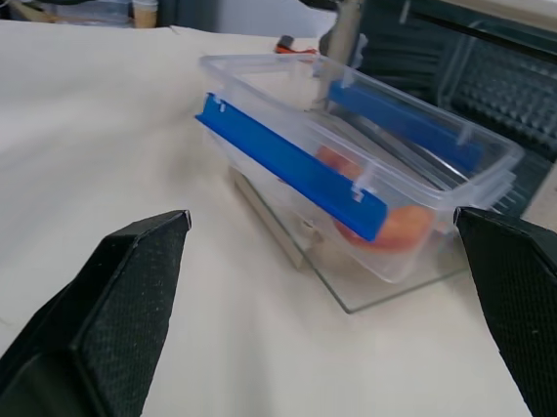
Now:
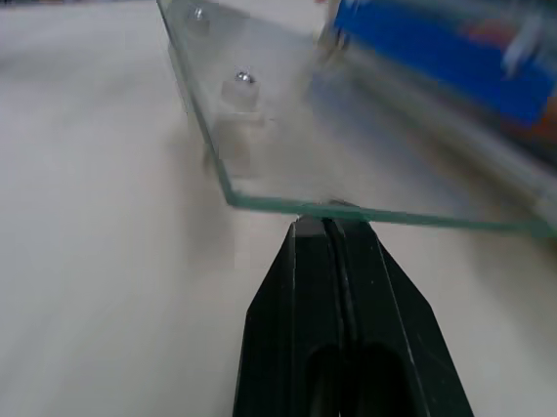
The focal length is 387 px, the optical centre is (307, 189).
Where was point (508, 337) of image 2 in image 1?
[459, 304]
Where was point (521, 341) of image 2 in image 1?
[465, 305]
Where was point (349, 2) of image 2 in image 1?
[340, 88]
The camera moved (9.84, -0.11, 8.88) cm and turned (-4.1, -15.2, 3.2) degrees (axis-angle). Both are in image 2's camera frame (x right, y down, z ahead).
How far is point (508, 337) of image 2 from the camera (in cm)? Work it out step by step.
Same point in image 1: (459, 304)
Lens distortion: small
Without the rotation = (459, 304) rotated by (4.1, 15.2, -3.2) degrees = (597, 277)
Shift in x = 597 − 508 = 89 px
Pixels from centre = 597 − 307 = 290 px
Depth = (focal length × move right − pixels from centre × move ahead) / shift = (387 × 9.84 − 290 × 8.88) / 89 = (3808.08 − 2575.2) / 89 = 1232.88 / 89 = 13.9 cm
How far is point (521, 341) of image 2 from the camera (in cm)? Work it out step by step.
Same point in image 1: (465, 305)
Lens distortion: small
Without the rotation = (465, 305) rotated by (4.1, 15.2, -3.2) degrees = (605, 278)
Shift in x = 605 − 521 = 84 px
Pixels from centre = 605 − 307 = 298 px
Depth = (focal length × move right − pixels from centre × move ahead) / shift = (387 × 9.84 − 298 × 8.88) / 84 = (3808.08 − 2646.24) / 84 = 1161.84 / 84 = 13.8 cm
